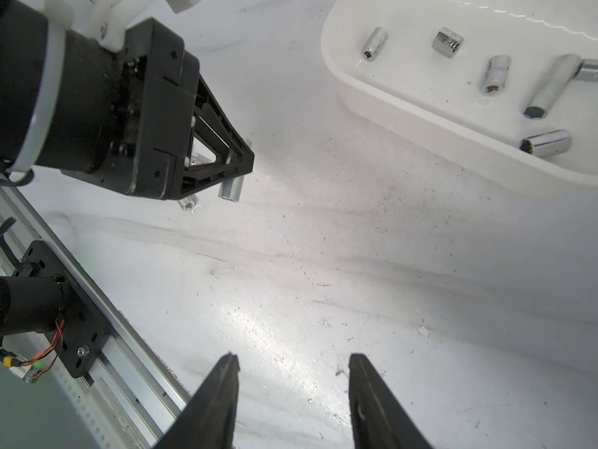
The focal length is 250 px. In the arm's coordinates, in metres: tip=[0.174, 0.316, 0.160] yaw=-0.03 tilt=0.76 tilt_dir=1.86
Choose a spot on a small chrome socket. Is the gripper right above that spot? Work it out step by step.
Small chrome socket: at (378, 36)
Where the gripper would land: (340, 324)
Error right in the image ≈ 0.052 m
Error up in the image ≈ 0.271 m
Image right, in the arm's axes = (cos(yaw), sin(yaw)) = (cos(-0.03), sin(-0.03)) = (1.000, -0.030)
Image up, in the arm's axes = (-sin(yaw), cos(yaw)) = (0.030, 1.000)
Move = error right × image right + error up × image up = 0.052 × (1.000, -0.030) + 0.271 × (0.030, 1.000) = (0.060, 0.269) m
Target = tip + move = (0.174, 0.316) + (0.060, 0.269) = (0.234, 0.585) m
Distance to move = √(0.060² + 0.269²) = 0.276 m
Lined up (within 0.02 m)? 0.276 ≥ 0.02, so no
